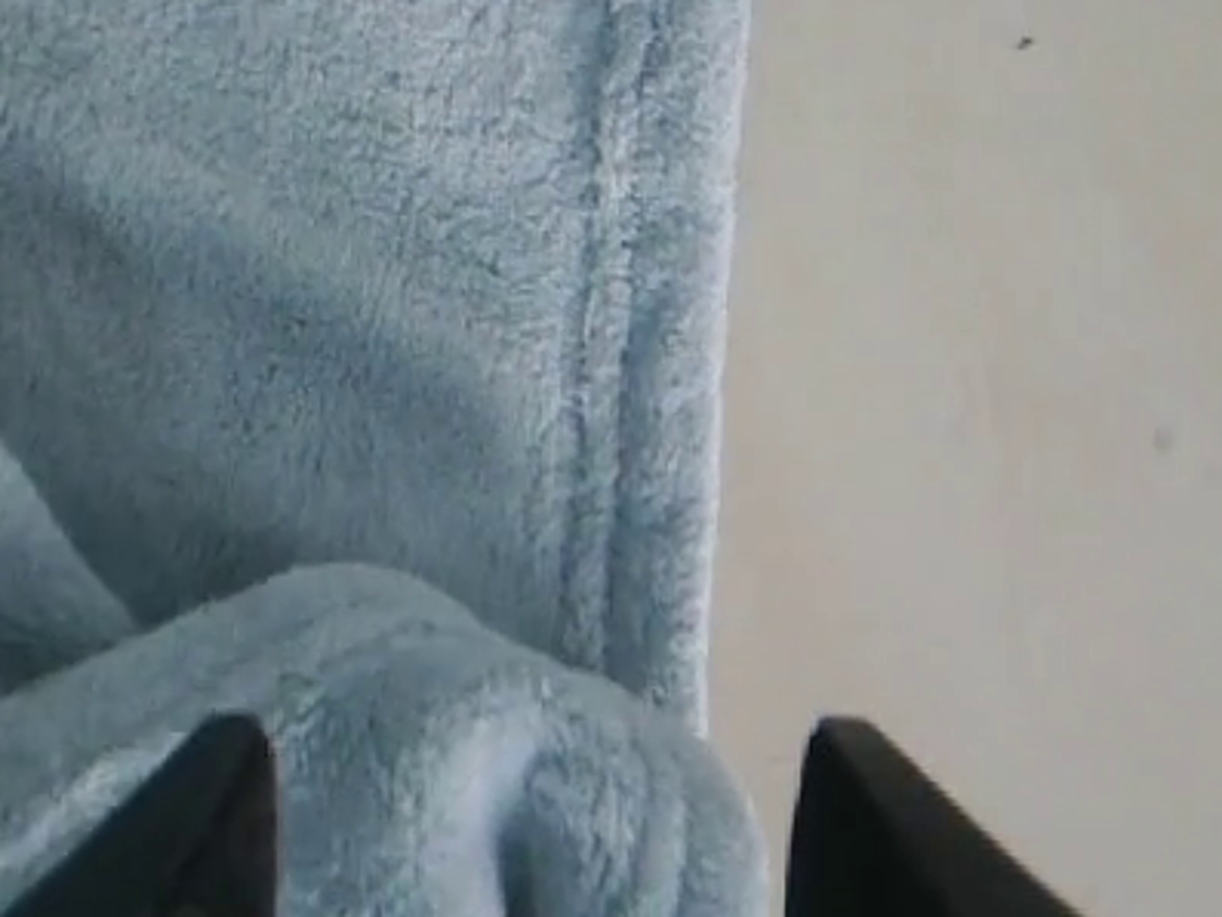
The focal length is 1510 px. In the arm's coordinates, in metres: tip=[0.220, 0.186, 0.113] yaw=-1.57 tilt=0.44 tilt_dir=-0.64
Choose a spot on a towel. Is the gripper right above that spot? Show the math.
Towel: pixel (257, 272)
Where the gripper would land: (330, 620)
Offset right in the picture ≈ -0.012 m
Offset up in the picture ≈ 0.052 m
Picture right, in the arm's axes = (cos(yaw), sin(yaw)) = (cos(-1.57), sin(-1.57)) = (0.001, -1.000)
Picture up, in the arm's axes = (-sin(yaw), cos(yaw)) = (1.000, 0.001)
Move = offset right × picture right + offset up × picture up = -0.012 × (0.001, -1.000) + 0.052 × (1.000, 0.001) = (0.052, 0.012) m
Target = tip + move = (0.220, 0.186) + (0.052, 0.012) = (0.272, 0.198) m
Length of the move = √(0.052² + 0.012²) = 0.053 m
Lined up (within 0.02 m)? 0.053 ≥ 0.02, so no
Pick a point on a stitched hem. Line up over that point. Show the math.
Stitched hem: pixel (626, 213)
Where the gripper would land: (330, 620)
Offset right in the picture ≈ 0.047 m
Offset up in the picture ≈ 0.065 m
Picture right, in the arm's axes = (cos(yaw), sin(yaw)) = (cos(-1.57), sin(-1.57)) = (0.001, -1.000)
Picture up, in the arm's axes = (-sin(yaw), cos(yaw)) = (1.000, 0.001)
Move = offset right × picture right + offset up × picture up = 0.047 × (0.001, -1.000) + 0.065 × (1.000, 0.001) = (0.065, -0.047) m
Target = tip + move = (0.220, 0.186) + (0.065, -0.047) = (0.285, 0.139) m
Length of the move = √(0.065² + (-0.047)²) = 0.080 m
Lined up before moving (within 0.02 m)? 0.080 ≥ 0.02, so no
